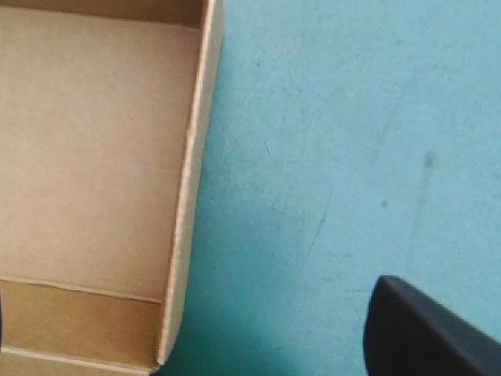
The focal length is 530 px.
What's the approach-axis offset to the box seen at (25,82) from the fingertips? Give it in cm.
23.9 centimetres
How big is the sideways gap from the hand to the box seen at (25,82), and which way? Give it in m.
left by 0.101 metres
